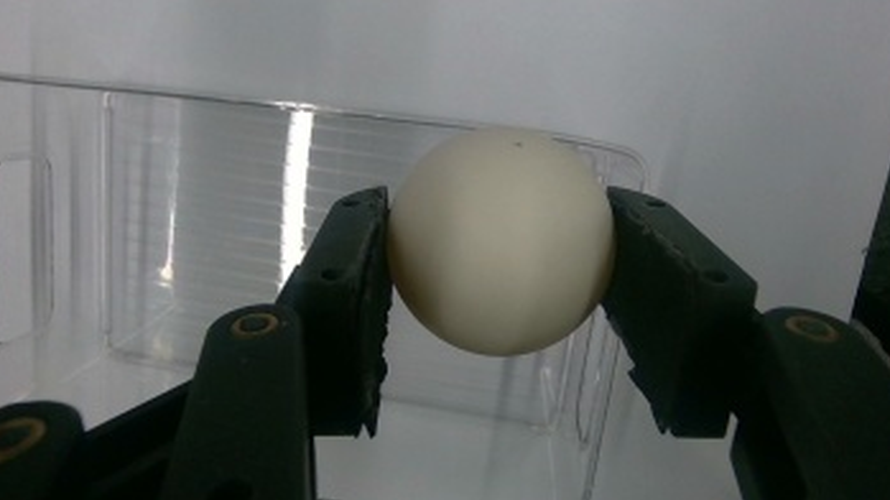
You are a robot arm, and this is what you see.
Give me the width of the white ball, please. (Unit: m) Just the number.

0.033

